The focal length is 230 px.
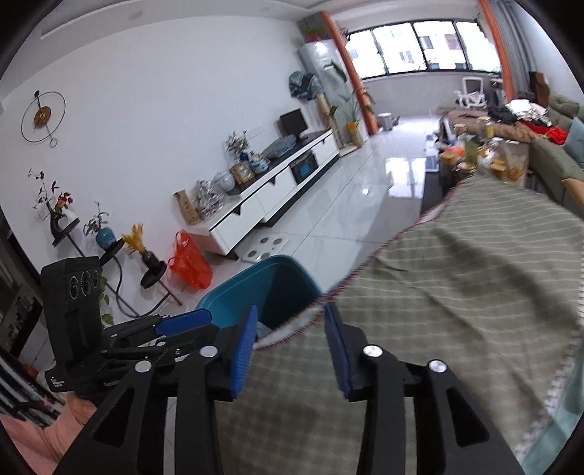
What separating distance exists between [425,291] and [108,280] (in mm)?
1593

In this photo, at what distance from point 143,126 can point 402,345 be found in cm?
184.4

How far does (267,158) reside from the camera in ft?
6.66

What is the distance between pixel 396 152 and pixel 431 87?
2226 millimetres

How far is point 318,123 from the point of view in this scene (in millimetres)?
2700

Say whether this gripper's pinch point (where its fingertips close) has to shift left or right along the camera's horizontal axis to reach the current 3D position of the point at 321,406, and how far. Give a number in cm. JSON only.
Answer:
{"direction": "right", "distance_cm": 2.1}

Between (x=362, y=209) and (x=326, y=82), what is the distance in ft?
6.87

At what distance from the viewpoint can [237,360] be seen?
0.240 ft

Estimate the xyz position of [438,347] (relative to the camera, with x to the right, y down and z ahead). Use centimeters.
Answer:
(10.2, 6.5, 11.7)

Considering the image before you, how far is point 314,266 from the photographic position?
4.306 ft

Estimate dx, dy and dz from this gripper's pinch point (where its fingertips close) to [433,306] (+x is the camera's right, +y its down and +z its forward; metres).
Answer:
(0.110, 0.005, 0.013)

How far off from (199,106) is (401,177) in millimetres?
1860

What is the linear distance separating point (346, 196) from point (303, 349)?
5.920 feet

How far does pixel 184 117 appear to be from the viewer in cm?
143.1

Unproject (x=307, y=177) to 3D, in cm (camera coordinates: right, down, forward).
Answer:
(19.2, -72.8, 210.3)

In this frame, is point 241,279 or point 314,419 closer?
point 314,419

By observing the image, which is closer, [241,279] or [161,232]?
[241,279]

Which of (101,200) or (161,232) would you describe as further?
(161,232)

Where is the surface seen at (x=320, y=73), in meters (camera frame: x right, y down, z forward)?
(0.427, -2.374, 2.268)

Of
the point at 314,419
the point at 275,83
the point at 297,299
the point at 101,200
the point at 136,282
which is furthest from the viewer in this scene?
the point at 275,83

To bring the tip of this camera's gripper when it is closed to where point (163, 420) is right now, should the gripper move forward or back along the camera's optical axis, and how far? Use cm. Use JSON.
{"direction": "back", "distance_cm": 7.9}

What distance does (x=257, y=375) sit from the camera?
15.3 cm

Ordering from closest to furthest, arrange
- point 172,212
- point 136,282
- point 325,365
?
point 325,365, point 136,282, point 172,212

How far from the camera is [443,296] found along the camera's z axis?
0.14 meters

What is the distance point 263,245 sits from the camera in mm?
1677

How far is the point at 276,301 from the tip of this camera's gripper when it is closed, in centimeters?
28.5

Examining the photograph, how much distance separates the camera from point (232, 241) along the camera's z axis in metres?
1.58
